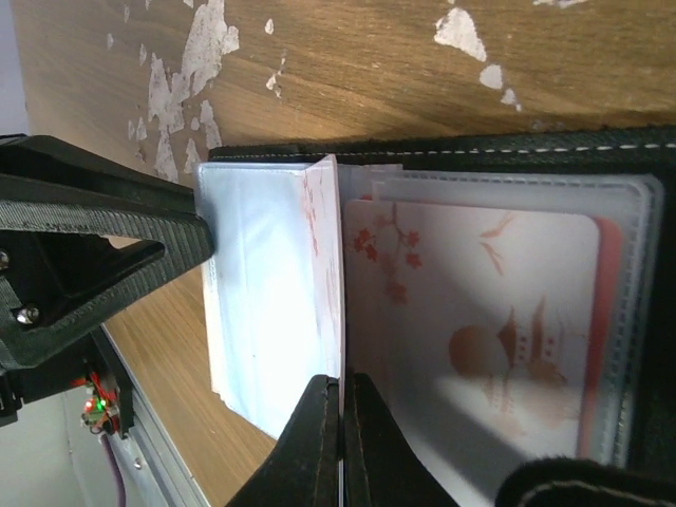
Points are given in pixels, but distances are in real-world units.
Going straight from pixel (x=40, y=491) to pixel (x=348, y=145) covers 105.3 cm.
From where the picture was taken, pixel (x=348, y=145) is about 11.0 cm away.
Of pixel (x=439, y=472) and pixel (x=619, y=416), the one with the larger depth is pixel (x=439, y=472).
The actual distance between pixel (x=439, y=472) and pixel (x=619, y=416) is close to 4.6 cm.
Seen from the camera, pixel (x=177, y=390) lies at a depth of 25.1 cm.
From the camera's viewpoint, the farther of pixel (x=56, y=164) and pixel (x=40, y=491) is pixel (x=40, y=491).
